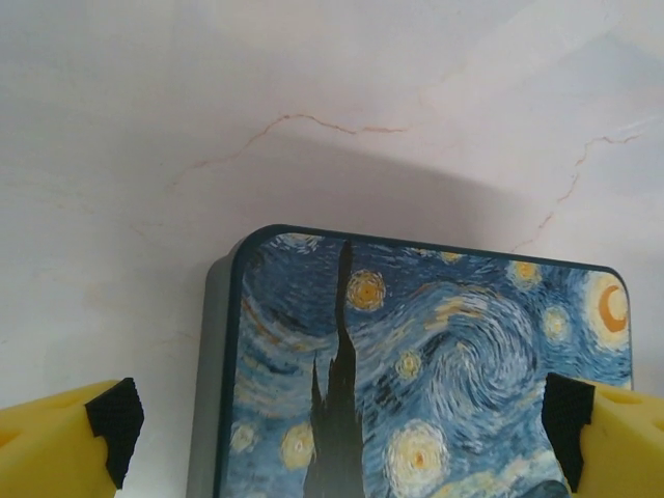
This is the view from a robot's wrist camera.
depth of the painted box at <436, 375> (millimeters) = 131
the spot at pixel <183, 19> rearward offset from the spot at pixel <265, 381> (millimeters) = 75
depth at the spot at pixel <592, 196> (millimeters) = 293
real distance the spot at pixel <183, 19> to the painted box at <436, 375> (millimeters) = 185
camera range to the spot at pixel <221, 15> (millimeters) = 191
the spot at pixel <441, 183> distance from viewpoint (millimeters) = 236
